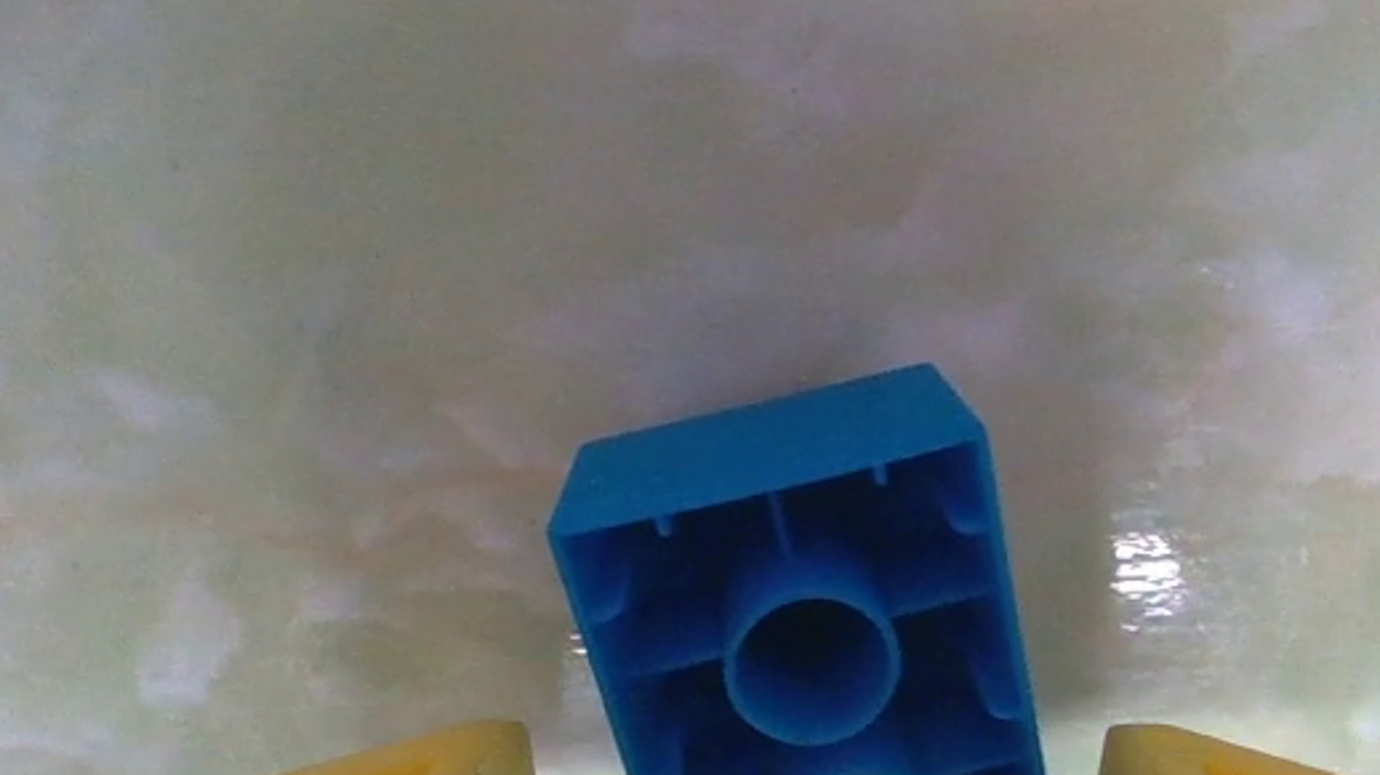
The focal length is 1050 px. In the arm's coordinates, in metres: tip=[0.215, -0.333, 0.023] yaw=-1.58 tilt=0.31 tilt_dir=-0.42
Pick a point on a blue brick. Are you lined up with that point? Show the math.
Blue brick: pixel (789, 544)
Spot straight below the gripper: (813, 709)
Error right in the image ≈ -0.003 m
Error up in the image ≈ 0.020 m
Image right, in the arm's axes = (cos(yaw), sin(yaw)) = (cos(-1.58), sin(-1.58)) = (-0.009, -1.000)
Image up, in the arm's axes = (-sin(yaw), cos(yaw)) = (1.000, -0.009)
Move = error right × image right + error up × image up = -0.003 × (-0.009, -1.000) + 0.020 × (1.000, -0.009) = (0.020, 0.003) m
Goal = tip + move = (0.215, -0.333) + (0.020, 0.003) = (0.235, -0.330) m
Distance to move = √(0.020² + 0.003²) = 0.02022 m
Lined up (within 0.02 m)? 0.02022 ≥ 0.02, so no
